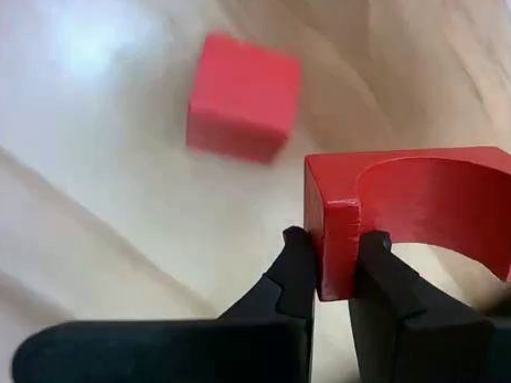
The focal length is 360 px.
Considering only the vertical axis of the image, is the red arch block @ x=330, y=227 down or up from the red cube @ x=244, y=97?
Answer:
Down.
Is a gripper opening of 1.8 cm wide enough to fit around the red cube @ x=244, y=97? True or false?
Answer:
False.
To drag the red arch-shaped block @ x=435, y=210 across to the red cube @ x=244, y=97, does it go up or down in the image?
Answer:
Up.
